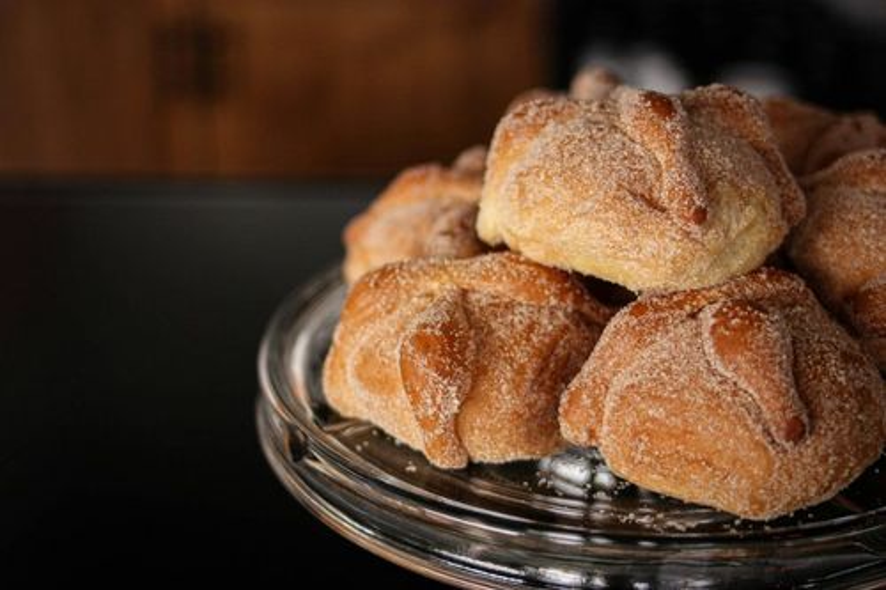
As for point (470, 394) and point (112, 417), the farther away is point (112, 417).
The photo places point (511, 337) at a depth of 55.1cm.
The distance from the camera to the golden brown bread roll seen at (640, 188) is 53.5cm.
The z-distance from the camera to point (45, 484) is 59.7cm.
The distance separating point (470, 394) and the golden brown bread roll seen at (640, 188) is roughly 8.4cm.
